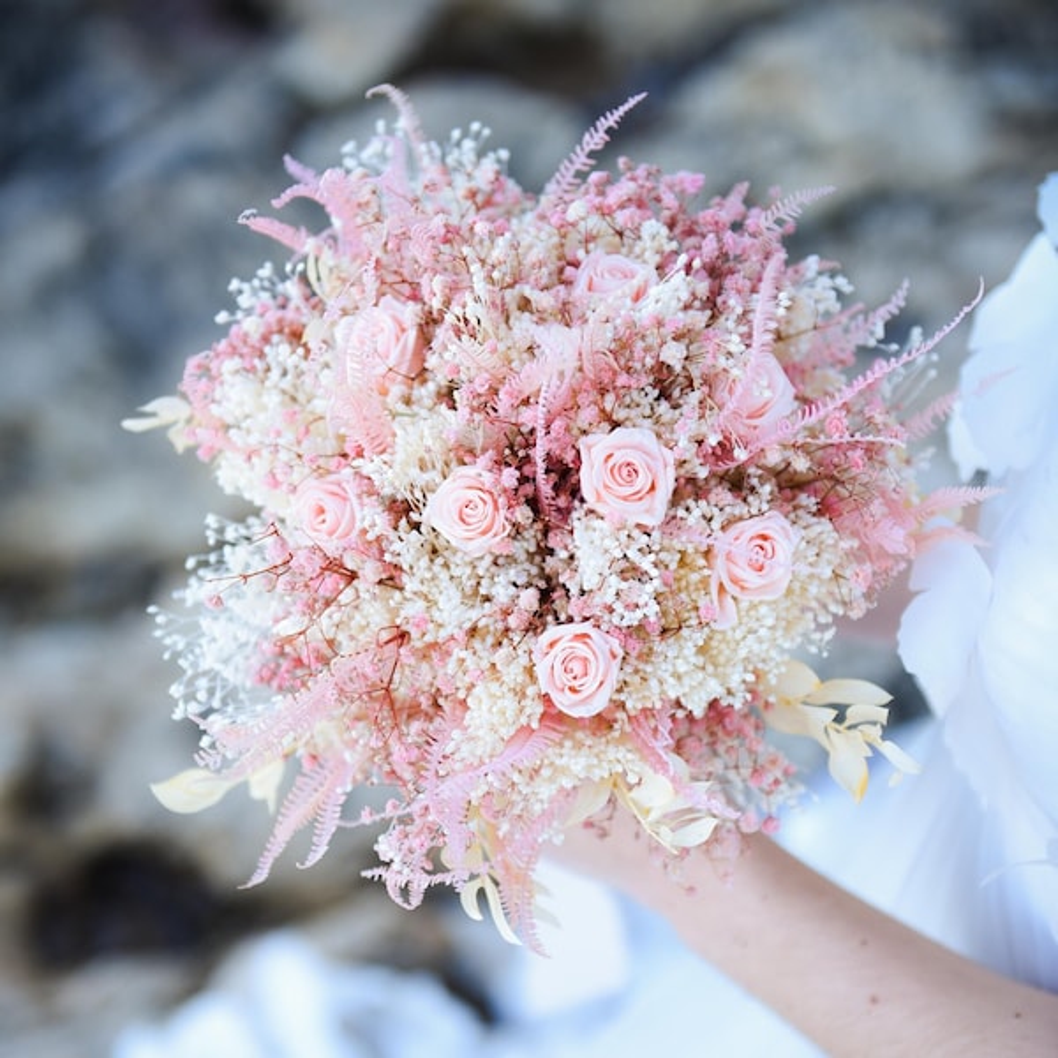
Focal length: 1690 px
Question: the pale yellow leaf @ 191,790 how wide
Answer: 18 mm.

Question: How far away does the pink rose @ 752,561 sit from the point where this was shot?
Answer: 602 mm.

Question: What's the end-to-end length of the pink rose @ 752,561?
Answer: 44 mm.

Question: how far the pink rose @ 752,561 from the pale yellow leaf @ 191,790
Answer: 248 mm.

